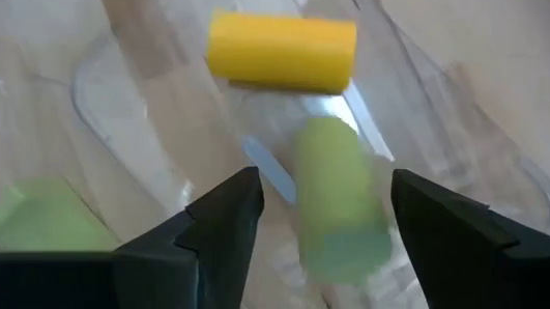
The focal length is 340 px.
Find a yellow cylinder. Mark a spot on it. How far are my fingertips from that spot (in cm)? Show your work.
Where the fingertips would meet: pixel (329, 181), depth ≈ 10.9 cm
Yellow cylinder: pixel (282, 50), depth ≈ 14.4 cm
Forward = object depth - fingertip depth = 14.4 - 10.9 = 3.5 cm
Right of the fingertips ≈ -1.7 cm
Down from the fingertips ≈ -5.0 cm
Straight-line distance = √(forward² + right² + down²) = √(3.5² + (-1.7)² + (-5.0)²) = 6.3 cm
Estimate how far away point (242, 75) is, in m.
0.149
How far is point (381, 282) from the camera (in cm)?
16.8
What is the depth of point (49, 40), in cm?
18.2
